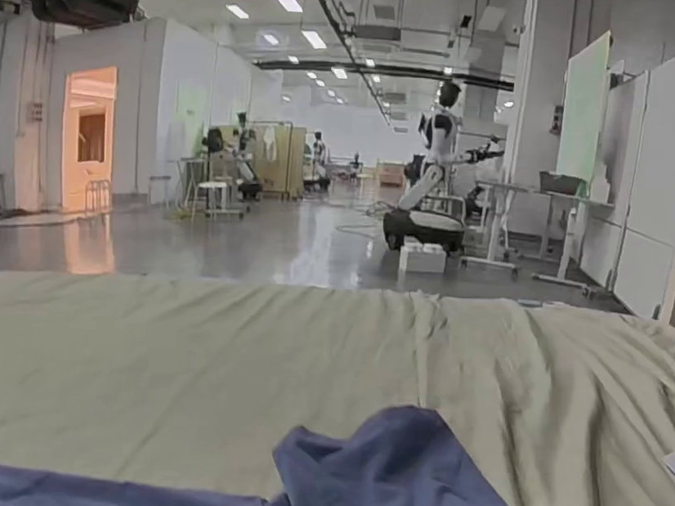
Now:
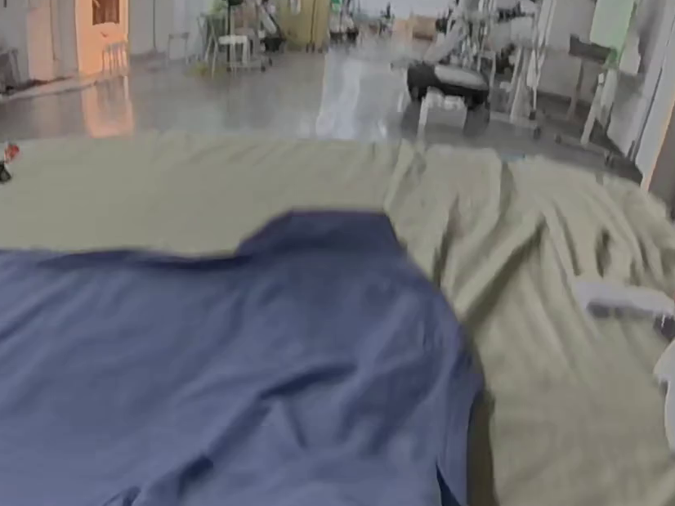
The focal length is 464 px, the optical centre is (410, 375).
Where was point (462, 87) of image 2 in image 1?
[439, 231]
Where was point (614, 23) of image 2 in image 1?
[580, 154]
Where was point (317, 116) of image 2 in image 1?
[292, 264]
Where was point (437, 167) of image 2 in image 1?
[460, 322]
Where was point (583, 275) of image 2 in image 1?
[666, 444]
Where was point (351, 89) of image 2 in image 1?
[325, 237]
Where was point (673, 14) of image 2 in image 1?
[637, 137]
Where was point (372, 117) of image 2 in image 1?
[345, 264]
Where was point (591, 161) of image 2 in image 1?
[571, 296]
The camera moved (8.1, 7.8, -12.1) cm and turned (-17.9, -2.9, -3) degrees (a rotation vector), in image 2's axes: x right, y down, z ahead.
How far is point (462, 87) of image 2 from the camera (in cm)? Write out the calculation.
Match in image 1: (439, 231)
Lens distortion: too large to triangulate
Estimated depth ≈ 325.9 cm
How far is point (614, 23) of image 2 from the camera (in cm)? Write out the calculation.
Match in image 1: (580, 154)
Lens distortion: too large to triangulate
Estimated depth ≈ 268.7 cm
